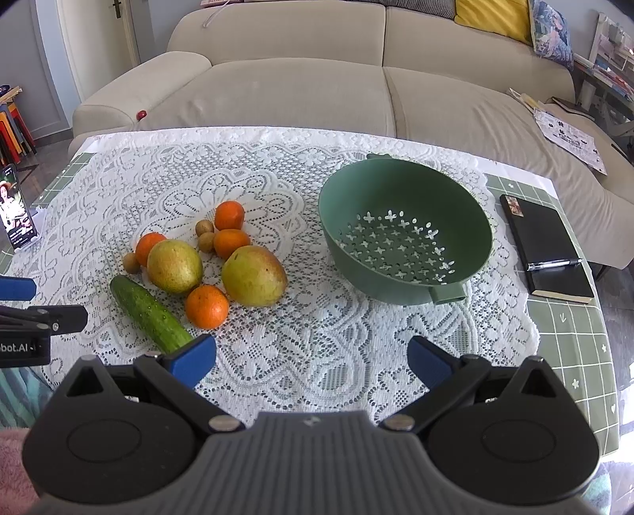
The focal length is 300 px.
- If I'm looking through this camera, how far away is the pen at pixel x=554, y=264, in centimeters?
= 33.7
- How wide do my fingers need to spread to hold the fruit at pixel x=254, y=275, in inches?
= 2.6
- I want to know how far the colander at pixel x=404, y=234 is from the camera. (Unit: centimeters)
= 38.9
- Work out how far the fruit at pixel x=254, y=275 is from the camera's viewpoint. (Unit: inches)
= 11.3
